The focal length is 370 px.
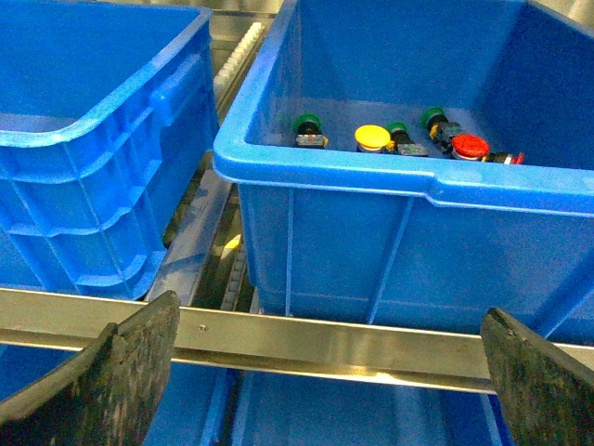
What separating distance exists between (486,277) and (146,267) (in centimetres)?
26.2

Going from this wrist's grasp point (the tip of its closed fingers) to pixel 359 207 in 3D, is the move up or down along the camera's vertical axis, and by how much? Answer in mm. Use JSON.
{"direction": "up", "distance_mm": 32}

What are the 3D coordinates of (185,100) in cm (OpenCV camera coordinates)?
(-10.2, -11.7, 34.0)

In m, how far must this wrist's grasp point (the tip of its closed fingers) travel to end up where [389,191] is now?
0.102

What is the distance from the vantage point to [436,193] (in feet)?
0.596

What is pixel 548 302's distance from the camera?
25.6cm

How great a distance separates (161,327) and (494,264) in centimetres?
21.2

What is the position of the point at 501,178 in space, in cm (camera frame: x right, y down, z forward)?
(10.2, -2.4, 18.1)

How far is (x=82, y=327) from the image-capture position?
304mm

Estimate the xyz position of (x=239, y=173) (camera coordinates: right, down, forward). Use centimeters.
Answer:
(-2.8, -2.8, 18.9)

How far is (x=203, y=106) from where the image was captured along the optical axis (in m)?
0.429

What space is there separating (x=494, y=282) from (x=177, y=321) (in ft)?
0.713

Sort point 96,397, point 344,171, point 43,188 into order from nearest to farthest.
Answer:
1. point 96,397
2. point 344,171
3. point 43,188

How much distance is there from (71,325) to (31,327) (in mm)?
37

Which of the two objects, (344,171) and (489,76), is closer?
(344,171)

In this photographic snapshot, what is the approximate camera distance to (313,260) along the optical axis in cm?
24.6

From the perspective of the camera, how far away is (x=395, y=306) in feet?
0.897

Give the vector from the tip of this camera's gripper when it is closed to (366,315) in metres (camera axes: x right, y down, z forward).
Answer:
(0.045, 0.046, 0.182)

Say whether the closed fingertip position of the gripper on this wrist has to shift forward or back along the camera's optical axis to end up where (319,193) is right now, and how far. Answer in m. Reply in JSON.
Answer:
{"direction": "forward", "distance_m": 0.102}

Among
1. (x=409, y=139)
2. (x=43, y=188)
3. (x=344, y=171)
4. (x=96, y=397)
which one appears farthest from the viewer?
(x=409, y=139)

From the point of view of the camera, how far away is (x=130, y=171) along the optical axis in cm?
27.5

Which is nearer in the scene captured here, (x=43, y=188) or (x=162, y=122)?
(x=43, y=188)

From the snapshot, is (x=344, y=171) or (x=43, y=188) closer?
(x=344, y=171)

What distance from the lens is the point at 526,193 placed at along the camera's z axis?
0.178 m

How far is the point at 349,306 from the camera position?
280mm

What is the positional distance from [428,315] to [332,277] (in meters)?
0.085
